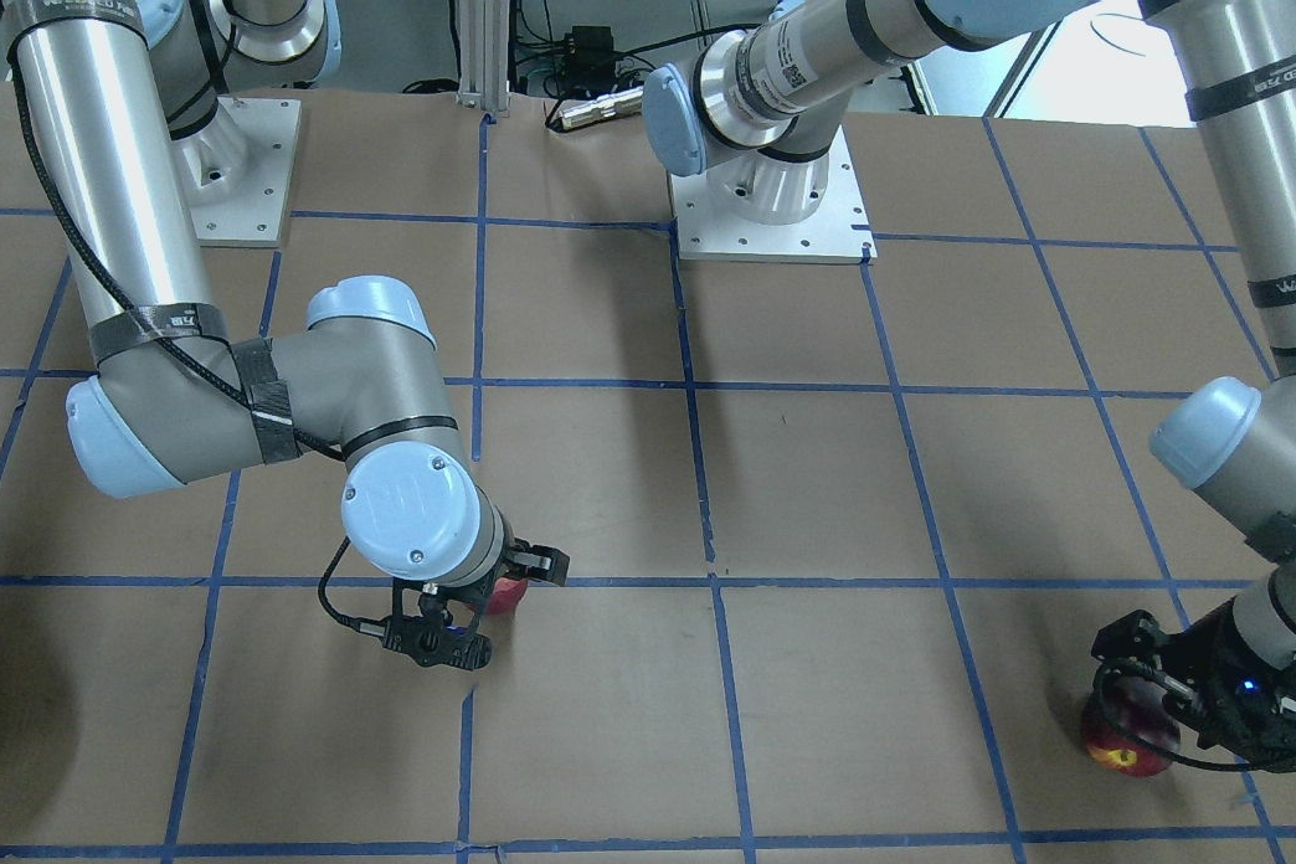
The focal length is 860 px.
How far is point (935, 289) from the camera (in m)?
1.074
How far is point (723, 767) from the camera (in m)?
0.775
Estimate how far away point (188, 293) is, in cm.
52.6
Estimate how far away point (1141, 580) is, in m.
0.887
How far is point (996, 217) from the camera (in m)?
1.147
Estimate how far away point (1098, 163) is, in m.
1.204
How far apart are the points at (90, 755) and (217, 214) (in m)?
0.633
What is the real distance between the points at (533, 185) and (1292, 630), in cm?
88.9
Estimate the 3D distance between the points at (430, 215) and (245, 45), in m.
0.282
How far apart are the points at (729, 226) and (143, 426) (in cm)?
79.5
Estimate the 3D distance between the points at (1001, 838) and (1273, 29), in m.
0.650
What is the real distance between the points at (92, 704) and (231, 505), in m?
0.221
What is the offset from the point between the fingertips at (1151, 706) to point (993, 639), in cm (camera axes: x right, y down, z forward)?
-10.1, -4.3, 7.6
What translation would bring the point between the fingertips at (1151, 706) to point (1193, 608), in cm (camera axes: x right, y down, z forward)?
11.2, -7.0, 9.9
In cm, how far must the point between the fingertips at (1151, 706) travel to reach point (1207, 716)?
17.1
